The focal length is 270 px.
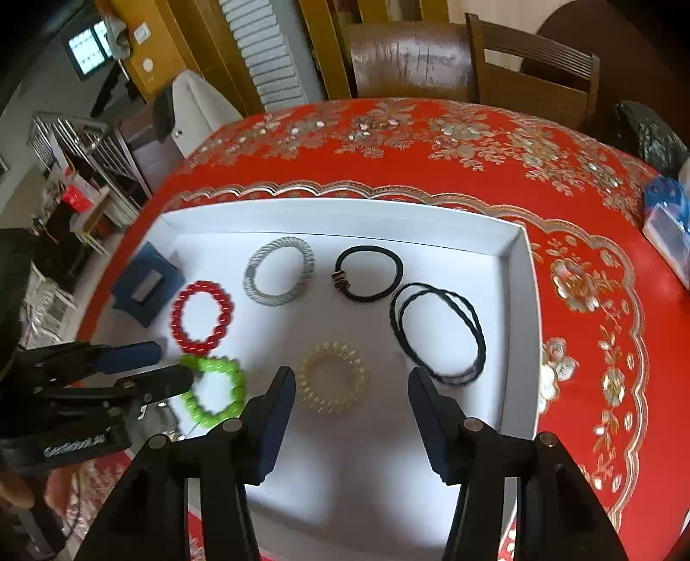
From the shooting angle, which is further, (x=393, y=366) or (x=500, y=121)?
(x=500, y=121)

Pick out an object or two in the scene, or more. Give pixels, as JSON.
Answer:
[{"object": "red cloth", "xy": [595, 302]}, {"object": "clear spiral tie", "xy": [332, 378]}]

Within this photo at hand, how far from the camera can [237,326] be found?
17.8 centimetres

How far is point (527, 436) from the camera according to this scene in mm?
91

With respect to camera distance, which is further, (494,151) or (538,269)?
(494,151)

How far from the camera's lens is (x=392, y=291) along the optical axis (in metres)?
0.17

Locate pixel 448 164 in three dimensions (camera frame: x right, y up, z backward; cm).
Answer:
(10.0, 14.0, -22.3)

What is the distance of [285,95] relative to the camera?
73.4 cm

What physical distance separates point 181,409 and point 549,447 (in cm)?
21.4

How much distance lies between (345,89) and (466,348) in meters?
0.94

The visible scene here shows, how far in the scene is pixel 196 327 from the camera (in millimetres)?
186

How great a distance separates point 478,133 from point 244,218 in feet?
0.93

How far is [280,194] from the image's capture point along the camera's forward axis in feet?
0.80

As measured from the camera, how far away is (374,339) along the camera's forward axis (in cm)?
15.6

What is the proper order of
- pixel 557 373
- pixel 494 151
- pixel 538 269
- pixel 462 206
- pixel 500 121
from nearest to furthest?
pixel 557 373, pixel 538 269, pixel 462 206, pixel 494 151, pixel 500 121

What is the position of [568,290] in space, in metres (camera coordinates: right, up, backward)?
(0.160, 0.011, -0.144)

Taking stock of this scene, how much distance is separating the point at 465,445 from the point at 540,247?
0.568 feet

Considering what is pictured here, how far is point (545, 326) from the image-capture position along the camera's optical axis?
139mm
